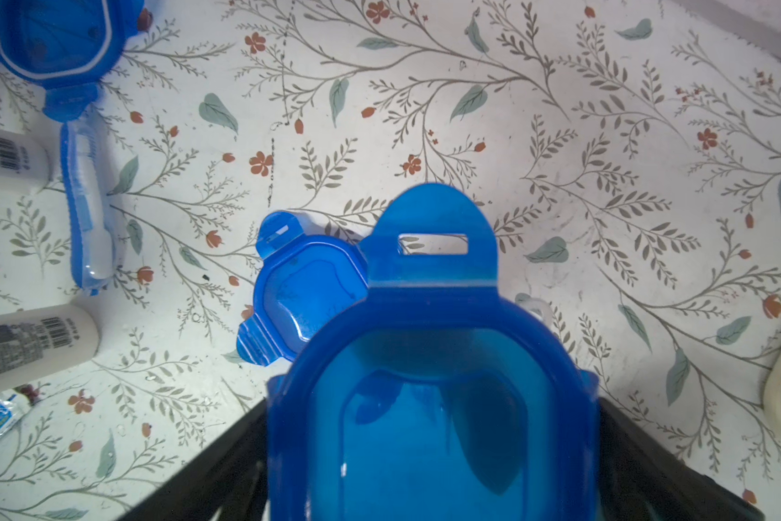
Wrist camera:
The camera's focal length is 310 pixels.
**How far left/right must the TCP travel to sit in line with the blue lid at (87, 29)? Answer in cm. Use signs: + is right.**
-24.8

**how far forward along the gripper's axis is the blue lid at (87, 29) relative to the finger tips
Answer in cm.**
19.1

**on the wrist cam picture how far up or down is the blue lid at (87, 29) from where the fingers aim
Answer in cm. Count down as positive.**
-11.7

